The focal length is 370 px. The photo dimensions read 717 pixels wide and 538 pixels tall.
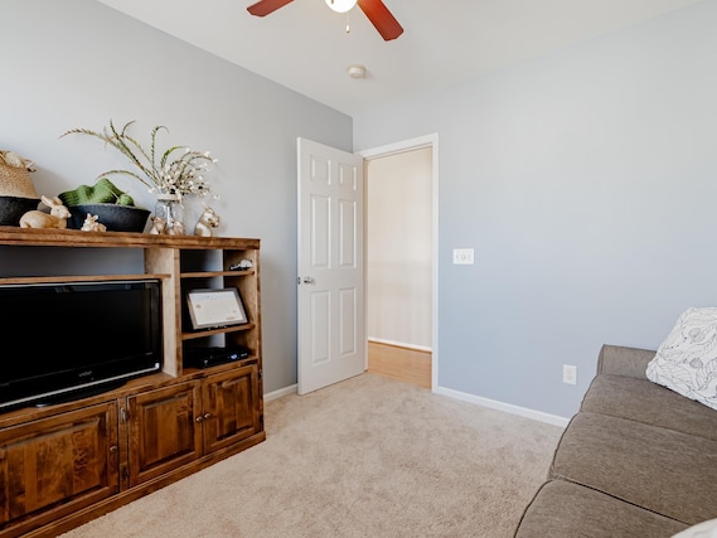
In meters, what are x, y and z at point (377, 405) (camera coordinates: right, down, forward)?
(0.14, 1.04, 2.84)

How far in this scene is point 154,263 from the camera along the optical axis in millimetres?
2096

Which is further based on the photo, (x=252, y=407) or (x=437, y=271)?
(x=437, y=271)

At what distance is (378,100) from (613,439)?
9.71ft

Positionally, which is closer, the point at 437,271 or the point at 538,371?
the point at 538,371

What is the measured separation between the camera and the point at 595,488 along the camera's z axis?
3.48 ft

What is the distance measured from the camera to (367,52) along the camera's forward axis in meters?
2.51

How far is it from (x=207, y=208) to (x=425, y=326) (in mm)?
2955

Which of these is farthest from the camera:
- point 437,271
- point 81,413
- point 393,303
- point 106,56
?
point 393,303

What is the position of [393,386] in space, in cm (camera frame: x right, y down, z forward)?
(31, 103, 327)

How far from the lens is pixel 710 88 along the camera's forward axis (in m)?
1.99

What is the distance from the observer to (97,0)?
6.63 feet

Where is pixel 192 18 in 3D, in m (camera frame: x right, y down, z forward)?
(-0.97, -1.46, 2.16)

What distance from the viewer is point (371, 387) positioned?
323cm

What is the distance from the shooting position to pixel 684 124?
2059 mm

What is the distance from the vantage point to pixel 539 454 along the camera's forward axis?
2121mm

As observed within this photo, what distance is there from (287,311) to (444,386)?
1.43 m

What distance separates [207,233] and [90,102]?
2.99 ft

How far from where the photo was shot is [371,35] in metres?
2.31

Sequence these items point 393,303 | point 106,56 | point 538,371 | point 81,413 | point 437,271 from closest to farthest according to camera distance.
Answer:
point 81,413, point 106,56, point 538,371, point 437,271, point 393,303

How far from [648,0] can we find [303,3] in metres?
1.86

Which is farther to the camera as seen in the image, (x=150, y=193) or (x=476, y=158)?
(x=476, y=158)

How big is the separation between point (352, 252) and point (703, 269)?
7.97ft
